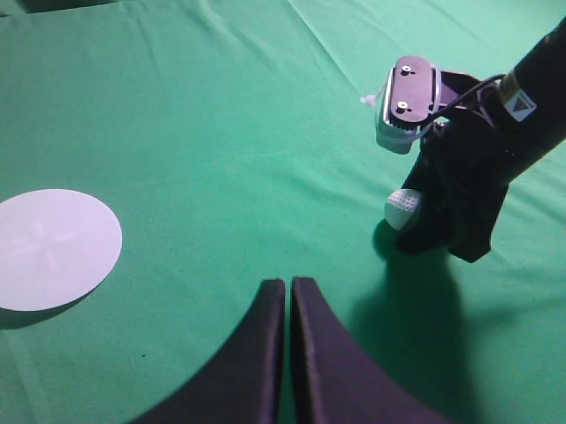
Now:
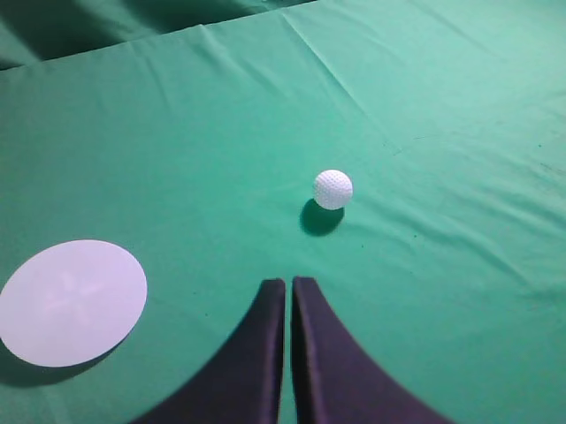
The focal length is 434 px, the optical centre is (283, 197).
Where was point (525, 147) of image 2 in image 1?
hidden
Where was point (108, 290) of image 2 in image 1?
[81, 240]
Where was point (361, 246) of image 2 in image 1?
[343, 215]
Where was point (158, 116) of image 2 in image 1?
[146, 76]
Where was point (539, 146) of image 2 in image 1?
hidden
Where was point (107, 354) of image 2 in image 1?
[76, 302]
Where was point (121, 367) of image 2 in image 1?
[90, 316]
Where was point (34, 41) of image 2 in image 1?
out of view
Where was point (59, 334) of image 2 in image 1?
[27, 279]
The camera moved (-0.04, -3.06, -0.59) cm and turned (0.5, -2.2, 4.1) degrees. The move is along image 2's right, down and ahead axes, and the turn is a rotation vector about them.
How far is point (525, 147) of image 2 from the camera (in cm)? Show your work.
Match in image 1: hidden, so can't triangulate
Depth by eye ≈ 49.7 cm
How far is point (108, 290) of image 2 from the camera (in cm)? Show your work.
Match in image 1: (81, 240)
Lens distortion: small
With the camera's turn undone = (81, 240) rotated by (-0.5, 2.2, -4.1) degrees = (104, 257)
Disparity in y = 257 - 290 = -33 px
Pixels from centre = 257 - 197 = 60 px
Depth = (focal length · move down - pixels from centre · move ahead) / disparity = (434 · (-3.06) - 60 · (-0.59)) / (-33) = (-1328.04 - (-35.4)) / (-33) = -1292.64 / (-33) = 39.2 cm
